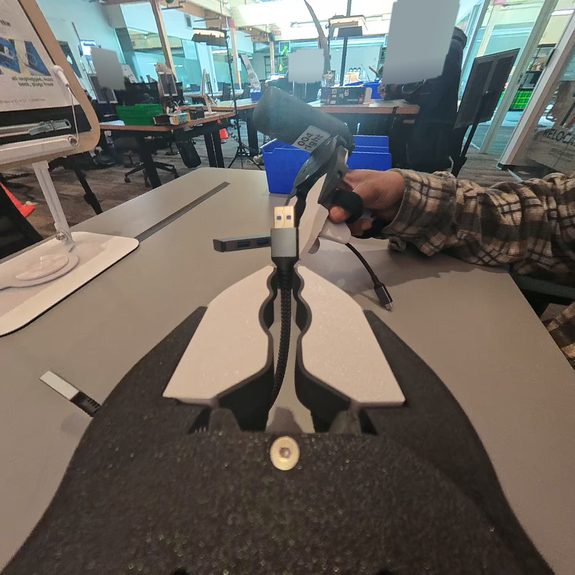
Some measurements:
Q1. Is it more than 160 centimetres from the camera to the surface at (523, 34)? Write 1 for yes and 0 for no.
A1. 1

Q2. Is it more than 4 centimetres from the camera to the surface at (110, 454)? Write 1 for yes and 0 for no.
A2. 1

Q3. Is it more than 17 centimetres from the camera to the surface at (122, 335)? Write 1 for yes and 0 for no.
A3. 1

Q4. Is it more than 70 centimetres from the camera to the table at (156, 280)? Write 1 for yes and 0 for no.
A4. 0

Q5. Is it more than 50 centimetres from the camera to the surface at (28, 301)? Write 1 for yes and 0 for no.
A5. 0

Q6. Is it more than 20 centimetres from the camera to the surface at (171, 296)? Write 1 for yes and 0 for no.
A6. 1

